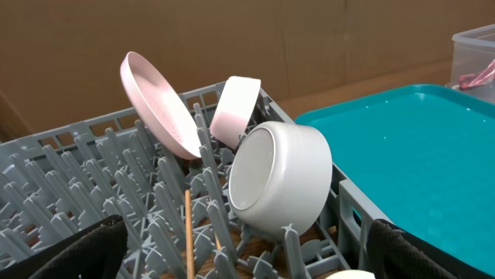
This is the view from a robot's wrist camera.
please estimate depth for the pale-pink plate at pixel (162, 111)
About 405 mm.

how far from the teal tray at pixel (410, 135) are the gripper tips right now
About 386 mm.

How far are you from the white bowl at pixel (281, 173)? Measure from the fingertips.
About 107 mm.

